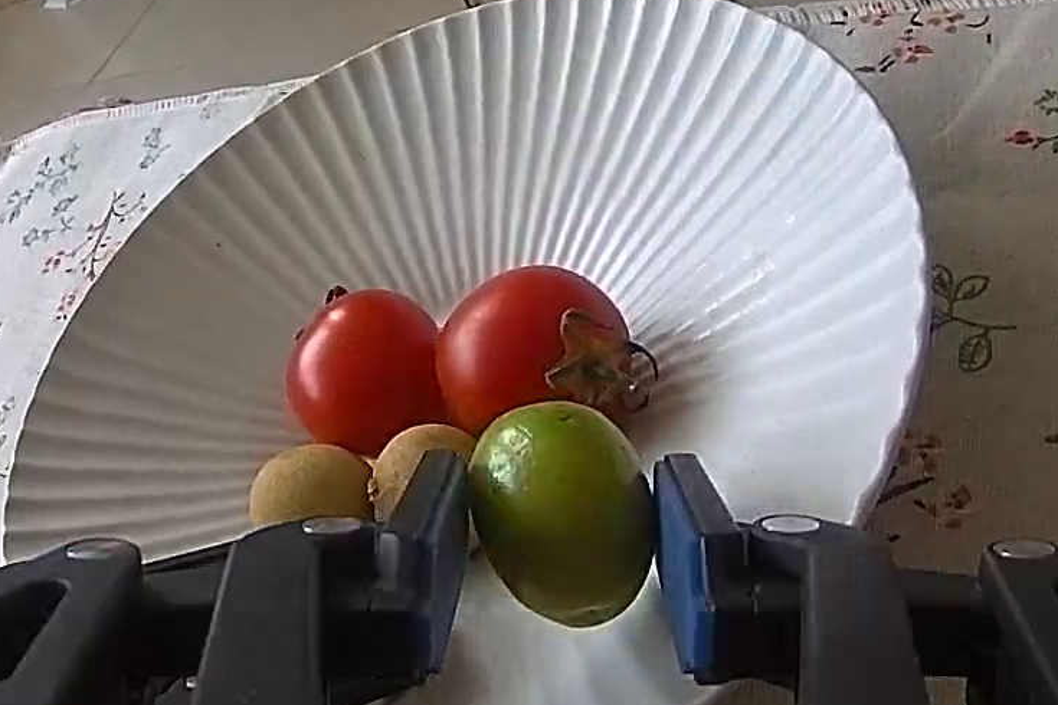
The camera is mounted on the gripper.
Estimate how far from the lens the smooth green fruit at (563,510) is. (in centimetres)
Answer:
12.4 cm.
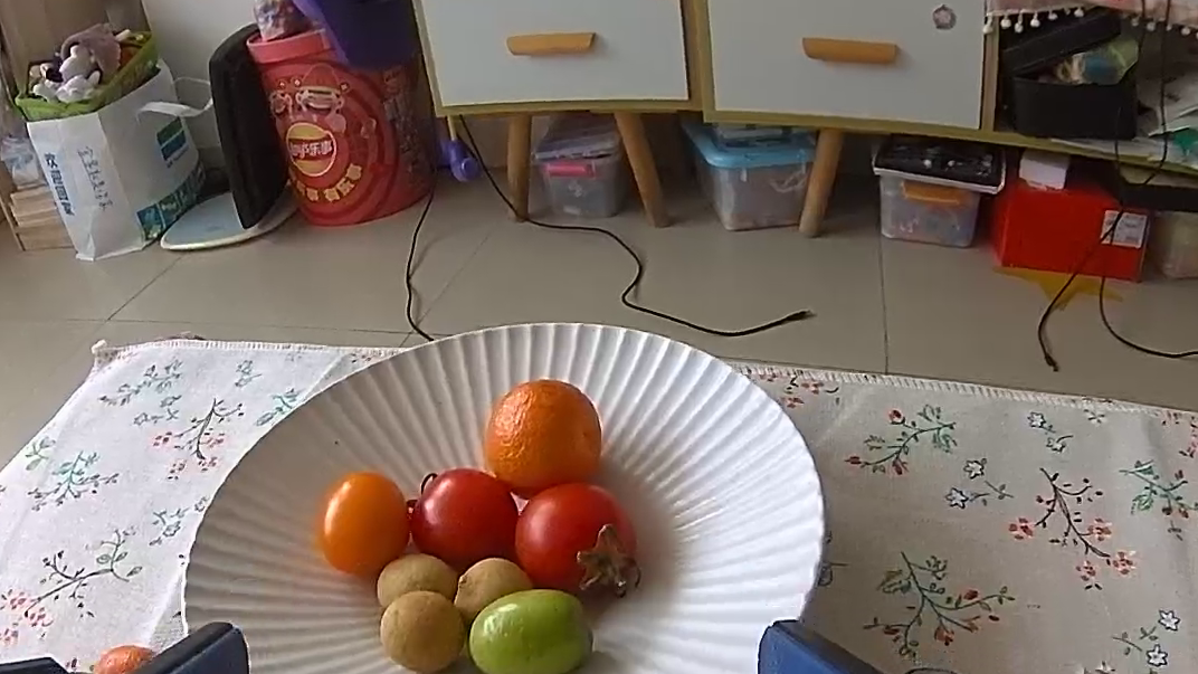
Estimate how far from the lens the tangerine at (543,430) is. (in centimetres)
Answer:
27.4 cm.
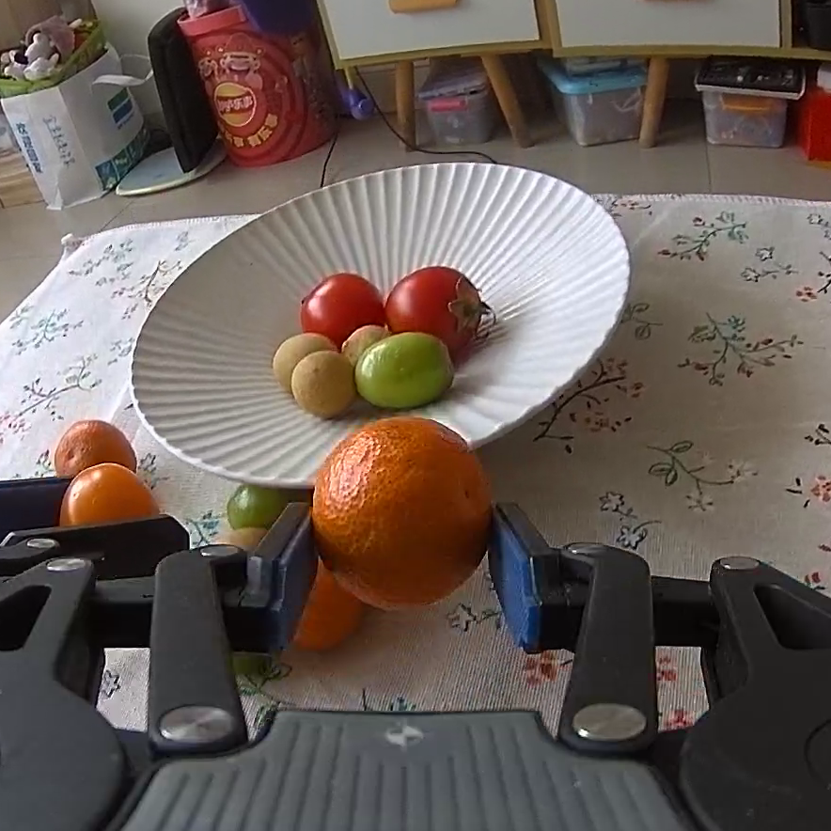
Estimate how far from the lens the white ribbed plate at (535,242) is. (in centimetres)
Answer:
30.0 cm.
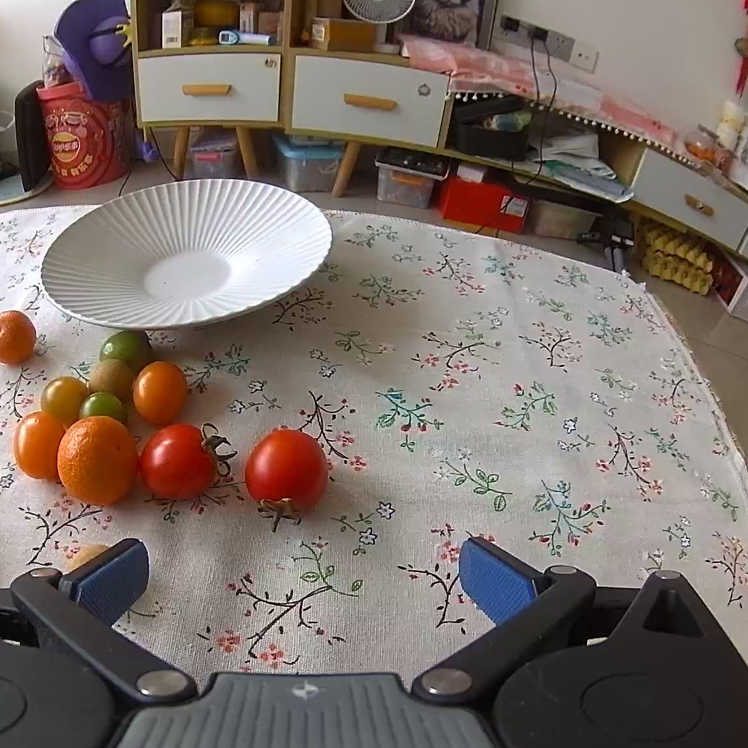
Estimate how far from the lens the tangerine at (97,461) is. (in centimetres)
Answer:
20.3 cm.
